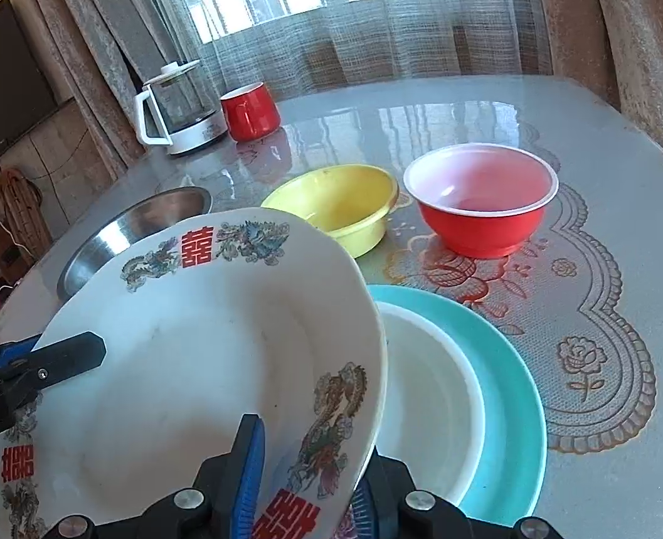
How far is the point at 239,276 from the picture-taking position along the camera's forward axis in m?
0.172

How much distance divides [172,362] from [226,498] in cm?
10.7

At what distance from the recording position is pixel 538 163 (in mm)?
261

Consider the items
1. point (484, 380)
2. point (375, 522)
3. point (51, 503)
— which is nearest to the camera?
point (375, 522)

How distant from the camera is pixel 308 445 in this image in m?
0.105

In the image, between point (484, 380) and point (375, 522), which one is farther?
point (484, 380)

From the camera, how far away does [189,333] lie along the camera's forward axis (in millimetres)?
172

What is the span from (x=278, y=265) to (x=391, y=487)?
0.104 m

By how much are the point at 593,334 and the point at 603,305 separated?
2.8 cm

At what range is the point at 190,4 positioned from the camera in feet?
3.007

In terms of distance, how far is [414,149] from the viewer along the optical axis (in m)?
0.444

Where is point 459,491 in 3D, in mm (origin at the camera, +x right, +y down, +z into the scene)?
(52, 85, 127)

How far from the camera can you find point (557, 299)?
0.737 feet

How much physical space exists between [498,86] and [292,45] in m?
0.628

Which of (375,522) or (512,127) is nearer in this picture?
(375,522)

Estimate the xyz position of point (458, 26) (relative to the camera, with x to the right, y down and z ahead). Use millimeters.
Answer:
(345, -662, 847)

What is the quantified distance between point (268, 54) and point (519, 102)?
728 millimetres

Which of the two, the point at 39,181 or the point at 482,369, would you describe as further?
the point at 39,181

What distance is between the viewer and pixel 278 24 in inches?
36.29

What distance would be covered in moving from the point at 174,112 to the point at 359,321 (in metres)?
0.685

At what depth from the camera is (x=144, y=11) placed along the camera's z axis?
85.5 centimetres

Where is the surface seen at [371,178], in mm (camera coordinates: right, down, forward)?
(35, -80, 331)

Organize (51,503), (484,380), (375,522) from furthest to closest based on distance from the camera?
(484,380), (51,503), (375,522)
